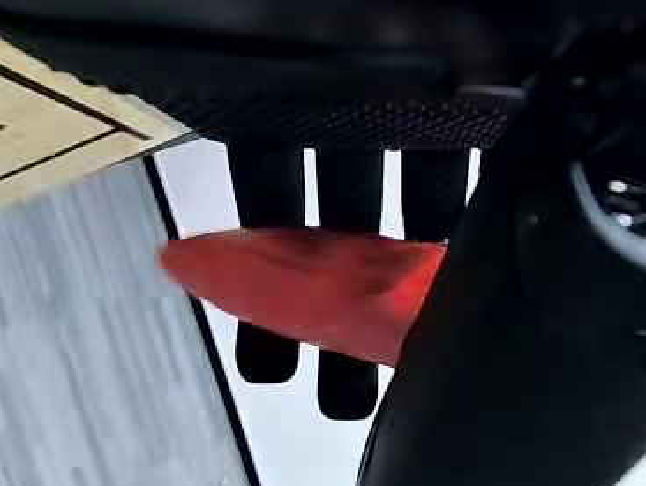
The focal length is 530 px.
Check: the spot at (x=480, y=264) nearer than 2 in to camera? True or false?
False
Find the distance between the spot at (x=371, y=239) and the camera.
~4.8 in
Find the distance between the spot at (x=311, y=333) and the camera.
~4.9 in
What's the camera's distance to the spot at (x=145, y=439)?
~52.3 in
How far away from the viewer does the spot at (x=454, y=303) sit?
~2.7 in
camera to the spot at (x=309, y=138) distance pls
~3.4 in
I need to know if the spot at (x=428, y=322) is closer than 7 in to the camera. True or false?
True
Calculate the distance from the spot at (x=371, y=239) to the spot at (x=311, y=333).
~1.0 in
